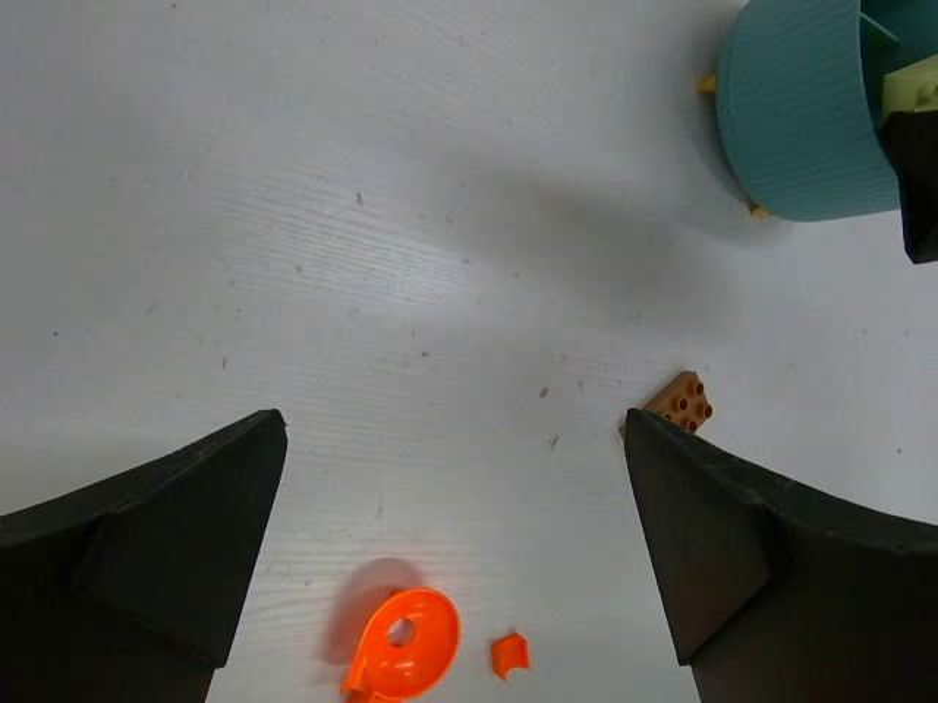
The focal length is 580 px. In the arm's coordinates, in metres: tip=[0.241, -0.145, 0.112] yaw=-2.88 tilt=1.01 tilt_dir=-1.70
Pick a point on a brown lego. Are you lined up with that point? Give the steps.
Brown lego: at (682, 403)
Spot straight below the gripper: (331, 402)
Gap right in the picture ≈ 0.207 m
Gap up in the picture ≈ -0.008 m
Picture right, in the arm's axes = (cos(yaw), sin(yaw)) = (cos(-2.88), sin(-2.88)) = (-0.966, -0.259)
Picture up, in the arm's axes = (-sin(yaw), cos(yaw)) = (0.259, -0.966)
Move = gap right × picture right + gap up × picture up = 0.207 × (-0.966, -0.259) + (-0.008) × (0.259, -0.966) = (-0.202, -0.046) m
New position = tip + move = (0.241, -0.145) + (-0.202, -0.046) = (0.039, -0.191) m
Length of the move = √((-0.202)² + (-0.046)²) = 0.207 m
Lined up (within 0.02 m)? 0.207 ≥ 0.02, so no
